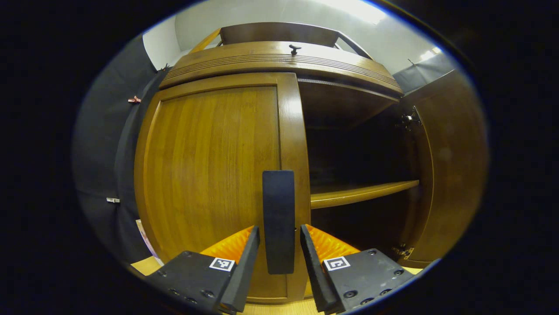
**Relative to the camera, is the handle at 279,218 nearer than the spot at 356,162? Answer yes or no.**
Yes.

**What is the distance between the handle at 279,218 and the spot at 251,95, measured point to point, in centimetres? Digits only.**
18.0

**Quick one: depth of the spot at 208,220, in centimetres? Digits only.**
14.6

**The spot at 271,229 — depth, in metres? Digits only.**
0.115

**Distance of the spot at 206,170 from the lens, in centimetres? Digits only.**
15.7

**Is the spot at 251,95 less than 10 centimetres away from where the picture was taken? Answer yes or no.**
No.

